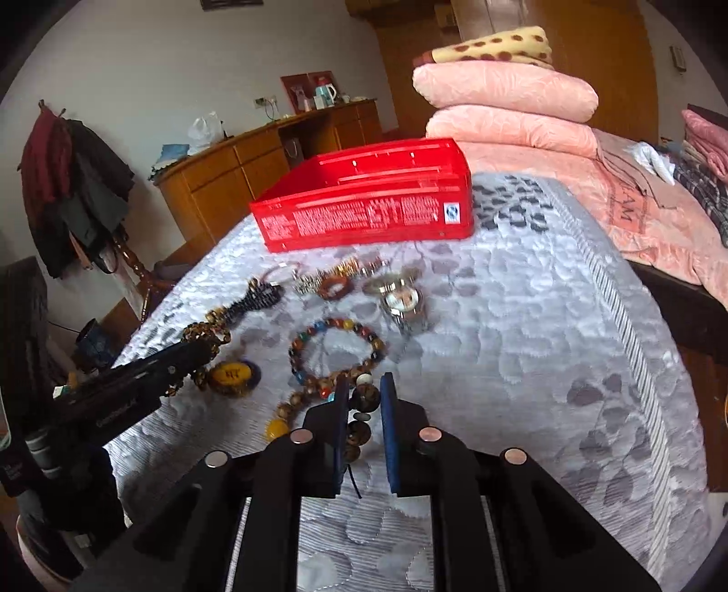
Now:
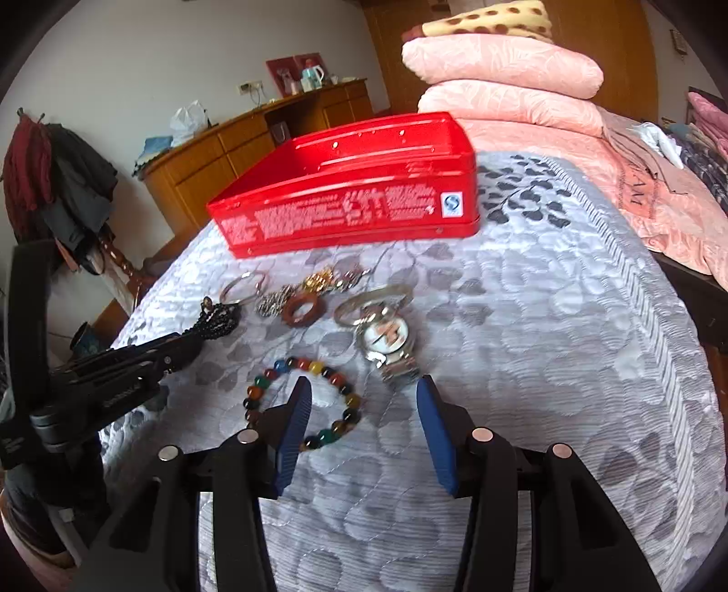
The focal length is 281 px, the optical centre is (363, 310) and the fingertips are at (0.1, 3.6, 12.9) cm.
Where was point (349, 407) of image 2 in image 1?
[375, 349]
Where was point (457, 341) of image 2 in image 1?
[454, 306]
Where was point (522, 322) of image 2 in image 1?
[504, 295]
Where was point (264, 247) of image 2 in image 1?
[297, 243]
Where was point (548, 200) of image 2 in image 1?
[533, 212]
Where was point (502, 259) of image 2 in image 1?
[490, 254]
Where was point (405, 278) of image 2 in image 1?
[415, 266]
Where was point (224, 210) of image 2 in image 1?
[266, 209]
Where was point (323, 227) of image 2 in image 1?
[349, 228]
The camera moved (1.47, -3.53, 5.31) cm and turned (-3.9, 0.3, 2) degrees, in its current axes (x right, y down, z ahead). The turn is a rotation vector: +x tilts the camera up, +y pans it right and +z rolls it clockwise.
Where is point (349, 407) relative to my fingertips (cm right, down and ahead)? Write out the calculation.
Same point in image 1: (375, 349)
Lens distortion: small
Corrected for the turn = (375, 349) rotated by (3.9, -0.3, -2) degrees = (374, 329)
Parallax in y = 329 - 407 = -78 px
Pixels from centre = 329 - 310 = 19 px
Depth = (focal length * move down - pixels from centre * move ahead) / parallax = (281 * (-3.53) - 19 * 5.31) / (-78) = (-991.93 - 100.89) / (-78) = -1092.82 / (-78) = 14.0 cm
Right of the camera ≈ -0.8 cm
Down from the camera ≈ 5.0 cm
From the fingertips = (right, down, depth) - fingertips = (-0.8, 5.0, 14.0) - (0.1, 3.6, 12.9) = (-0.9, 1.4, 1.1) cm
Is that point where the fingertips would close? maybe
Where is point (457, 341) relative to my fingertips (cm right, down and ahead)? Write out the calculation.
Same point in image 1: (454, 306)
Lens distortion: small
Corrected for the turn = (454, 306) rotated by (3.9, -0.3, -2) degrees = (452, 284)
Parallax in y = 284 - 341 = -57 px
Pixels from centre = 284 - 310 = -26 px
Depth = (focal length * move down - pixels from centre * move ahead) / parallax = (281 * (-3.53) - (-26) * 5.31) / (-57) = (-991.93 - (-138.06)) / (-57) = -853.87 / (-57) = 15.0 cm
Right of the camera ≈ 5.2 cm
Down from the camera ≈ 1.8 cm
From the fingertips = (right, down, depth) - fingertips = (5.2, 1.8, 15.0) - (0.1, 3.6, 12.9) = (5.1, -1.8, 2.1) cm
Is that point where the fingertips would close? no
